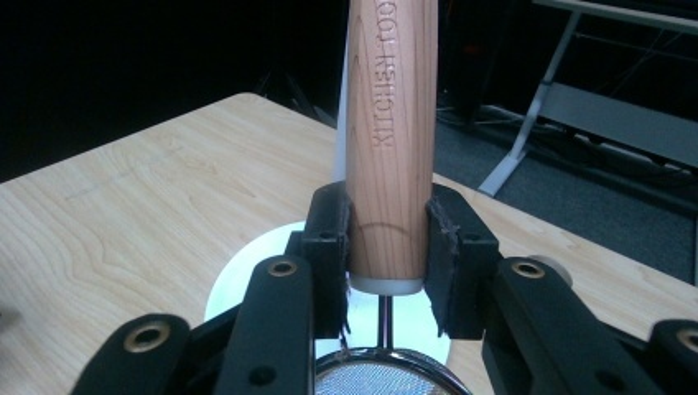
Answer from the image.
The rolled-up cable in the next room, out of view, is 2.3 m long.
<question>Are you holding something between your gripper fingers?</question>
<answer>Yes, you are.</answer>
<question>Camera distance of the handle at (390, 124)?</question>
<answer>I'd estimate 9.1 centimeters.</answer>
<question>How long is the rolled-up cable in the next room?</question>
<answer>The rolled-up cable is 2.3 m long.</answer>
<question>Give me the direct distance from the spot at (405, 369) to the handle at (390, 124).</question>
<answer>That's roughly 6.1 centimeters.</answer>
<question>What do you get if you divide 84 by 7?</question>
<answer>84 divided by 7 is 12.</answer>
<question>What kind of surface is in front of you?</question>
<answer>It is a light wood-grain tabletop.</answer>
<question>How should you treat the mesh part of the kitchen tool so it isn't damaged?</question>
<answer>Avoid pressing or denting the mesh.</answer>
